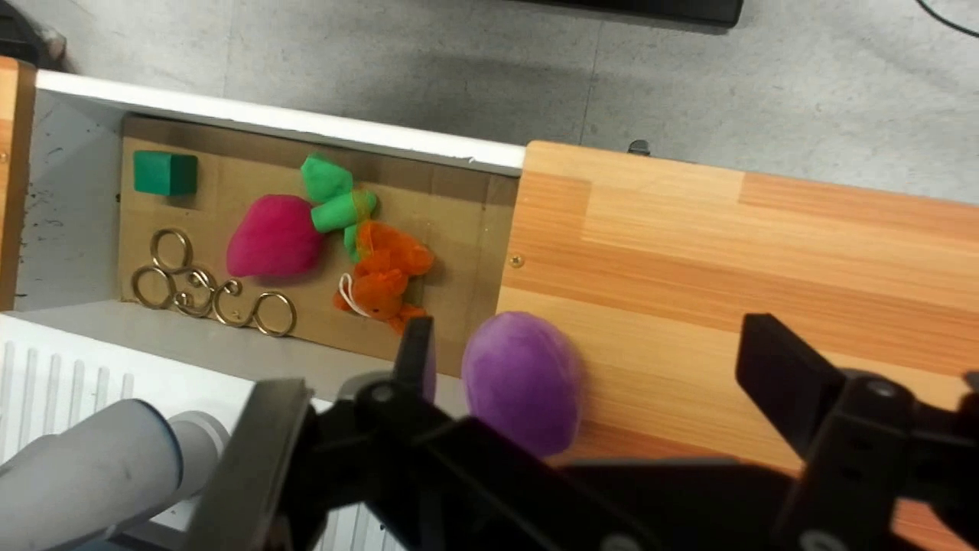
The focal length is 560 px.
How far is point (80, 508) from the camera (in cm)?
17.7
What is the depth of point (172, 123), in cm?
43.1
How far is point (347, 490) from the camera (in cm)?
11.3
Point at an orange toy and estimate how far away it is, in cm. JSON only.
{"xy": [395, 257], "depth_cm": 38.0}
